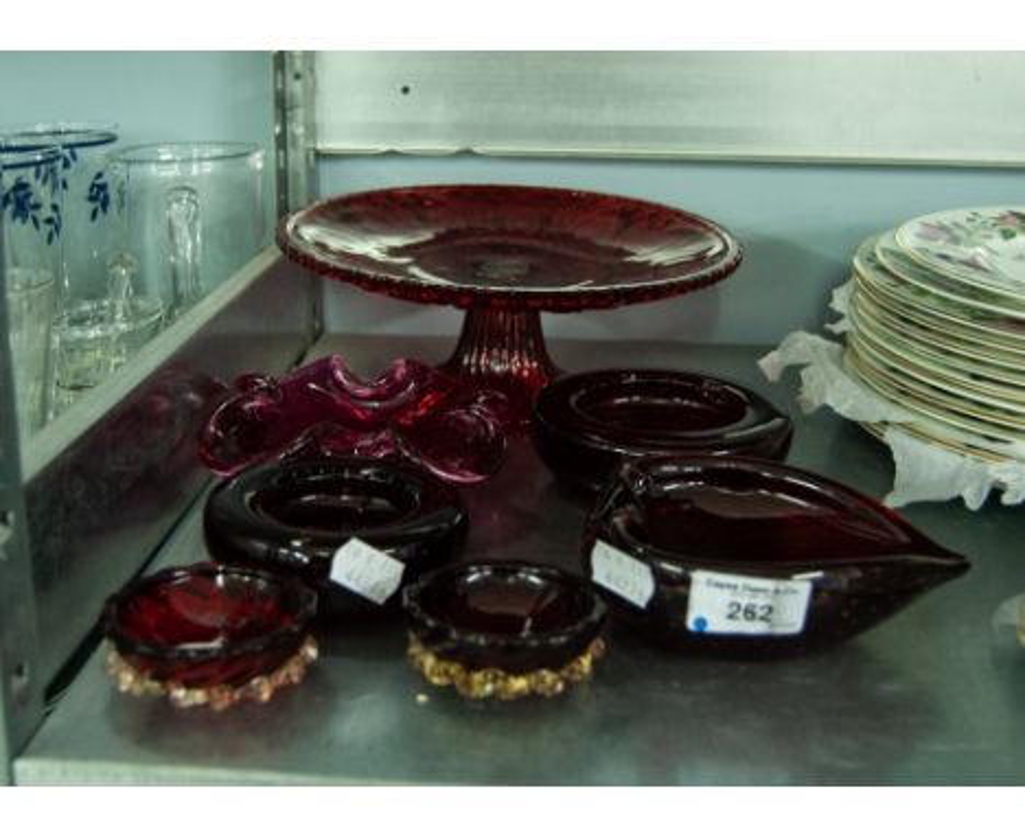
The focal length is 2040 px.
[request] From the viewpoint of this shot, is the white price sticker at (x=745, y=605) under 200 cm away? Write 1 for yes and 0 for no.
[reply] 1
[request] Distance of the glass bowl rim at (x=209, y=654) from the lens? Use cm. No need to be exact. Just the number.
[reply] 90
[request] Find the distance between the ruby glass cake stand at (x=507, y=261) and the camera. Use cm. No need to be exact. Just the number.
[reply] 125
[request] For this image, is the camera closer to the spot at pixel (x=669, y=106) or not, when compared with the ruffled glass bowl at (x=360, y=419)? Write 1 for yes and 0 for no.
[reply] 0
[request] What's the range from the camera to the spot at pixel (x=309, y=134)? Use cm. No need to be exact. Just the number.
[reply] 138
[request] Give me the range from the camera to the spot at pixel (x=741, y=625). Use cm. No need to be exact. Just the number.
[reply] 95
